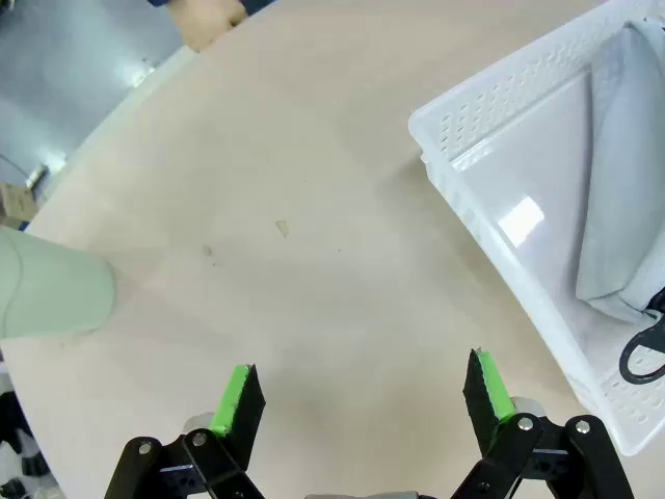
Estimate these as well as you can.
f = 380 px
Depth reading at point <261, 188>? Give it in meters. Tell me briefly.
0.268 m or so.
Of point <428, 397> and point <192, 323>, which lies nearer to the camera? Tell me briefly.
Closer: point <428, 397>
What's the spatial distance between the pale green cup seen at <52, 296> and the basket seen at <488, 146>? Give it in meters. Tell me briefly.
Looks like 0.322 m.
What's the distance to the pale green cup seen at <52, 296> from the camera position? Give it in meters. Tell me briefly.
0.208 m, roughly.
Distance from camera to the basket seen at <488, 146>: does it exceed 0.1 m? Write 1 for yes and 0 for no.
1
